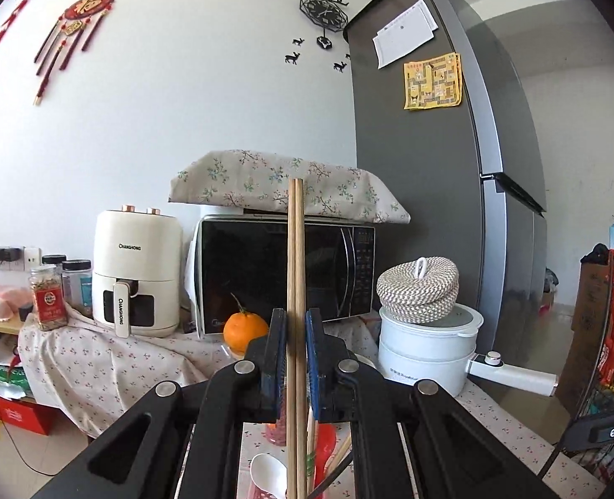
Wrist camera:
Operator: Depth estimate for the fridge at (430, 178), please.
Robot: about 70.6 cm
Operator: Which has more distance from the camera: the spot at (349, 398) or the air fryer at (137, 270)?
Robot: the air fryer at (137, 270)
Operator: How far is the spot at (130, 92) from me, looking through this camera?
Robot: about 63.1 cm
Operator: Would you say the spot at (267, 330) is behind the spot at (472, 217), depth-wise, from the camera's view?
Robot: no
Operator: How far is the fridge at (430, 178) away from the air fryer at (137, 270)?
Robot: about 83.0 cm
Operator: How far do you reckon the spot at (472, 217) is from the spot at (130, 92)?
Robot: about 117.8 cm
